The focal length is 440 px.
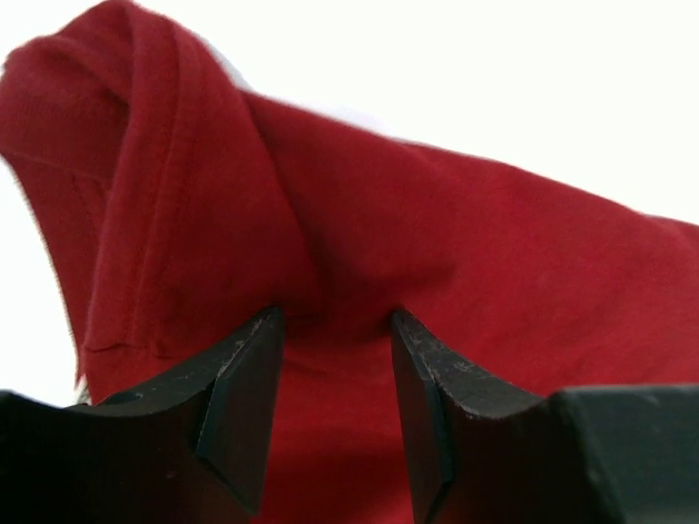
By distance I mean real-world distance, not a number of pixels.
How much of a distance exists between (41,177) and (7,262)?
0.129 feet

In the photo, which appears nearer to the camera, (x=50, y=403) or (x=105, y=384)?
(x=105, y=384)

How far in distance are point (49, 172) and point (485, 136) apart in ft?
0.446

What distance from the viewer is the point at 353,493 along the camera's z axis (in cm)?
17.3

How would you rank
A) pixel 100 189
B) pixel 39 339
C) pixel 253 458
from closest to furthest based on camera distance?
1. pixel 253 458
2. pixel 100 189
3. pixel 39 339

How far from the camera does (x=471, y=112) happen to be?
0.144 metres

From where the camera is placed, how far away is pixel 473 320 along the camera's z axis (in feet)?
0.516

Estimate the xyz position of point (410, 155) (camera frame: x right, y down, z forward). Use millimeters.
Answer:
(19, -33, 135)

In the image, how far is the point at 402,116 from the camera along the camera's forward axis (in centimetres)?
14.2

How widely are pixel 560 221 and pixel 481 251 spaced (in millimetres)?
32

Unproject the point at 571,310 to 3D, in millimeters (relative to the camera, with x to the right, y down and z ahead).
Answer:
(83, 18, 161)

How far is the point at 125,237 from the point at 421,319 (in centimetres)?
9.7

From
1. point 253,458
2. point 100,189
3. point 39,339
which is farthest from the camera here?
point 39,339

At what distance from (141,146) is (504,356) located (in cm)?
14.3

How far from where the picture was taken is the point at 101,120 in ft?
0.369

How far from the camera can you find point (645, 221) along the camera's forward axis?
154 millimetres

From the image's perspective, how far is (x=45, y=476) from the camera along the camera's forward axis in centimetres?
4.2

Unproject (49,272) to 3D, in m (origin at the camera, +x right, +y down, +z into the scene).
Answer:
(-0.102, 0.003, 0.148)

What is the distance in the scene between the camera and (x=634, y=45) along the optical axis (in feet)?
0.465

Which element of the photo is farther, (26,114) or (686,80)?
(686,80)

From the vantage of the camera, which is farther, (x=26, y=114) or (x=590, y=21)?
(x=590, y=21)

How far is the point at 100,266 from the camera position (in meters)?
0.121
